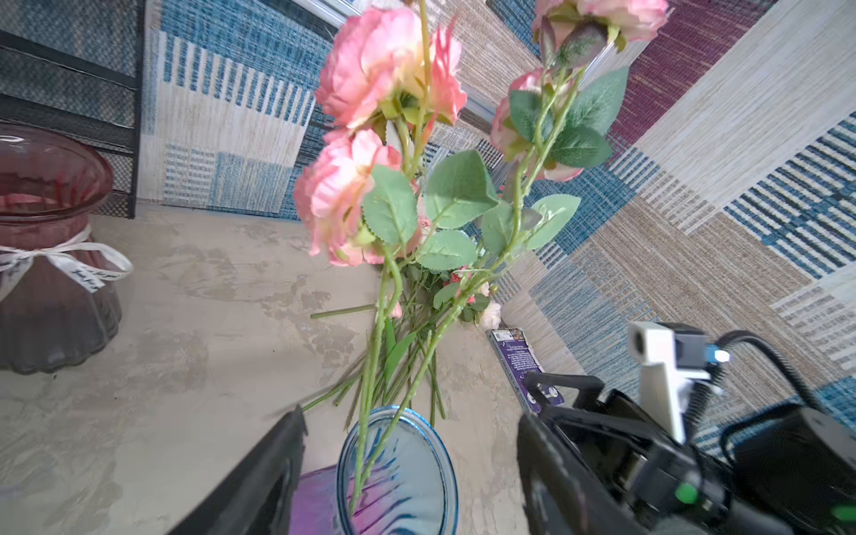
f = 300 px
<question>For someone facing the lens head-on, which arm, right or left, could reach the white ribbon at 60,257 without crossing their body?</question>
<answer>Right</answer>
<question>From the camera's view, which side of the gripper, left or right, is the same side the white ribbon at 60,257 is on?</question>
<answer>Left</answer>
